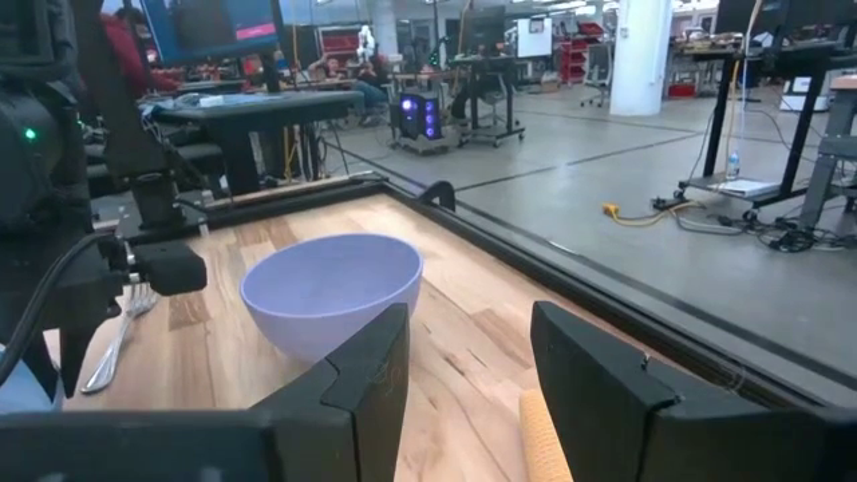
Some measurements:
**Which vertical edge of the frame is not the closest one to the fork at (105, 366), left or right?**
right

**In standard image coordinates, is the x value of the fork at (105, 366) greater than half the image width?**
no

